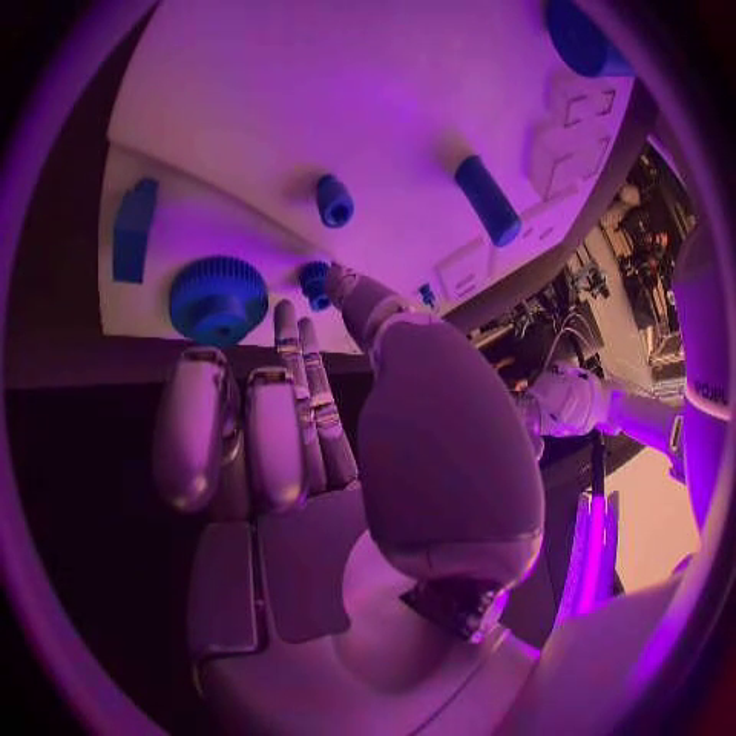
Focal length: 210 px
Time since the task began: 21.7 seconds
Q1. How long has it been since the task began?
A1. It has been 21.7 seconds since the task began.

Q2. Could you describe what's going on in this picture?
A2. A robotic hand reaches toward a pale board that holds various blue parts, with its thumb close to one of them. Purple light tints much of the view, and a cluttered area with other equipment shows at the right.

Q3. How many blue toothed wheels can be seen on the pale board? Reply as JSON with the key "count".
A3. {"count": 2}

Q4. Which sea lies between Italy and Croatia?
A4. The Adriatic Sea lies between Italy and Croatia.

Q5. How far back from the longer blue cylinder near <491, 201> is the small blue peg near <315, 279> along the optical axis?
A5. 1.7 inches

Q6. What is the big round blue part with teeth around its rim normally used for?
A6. Transmitting rotation between machine parts

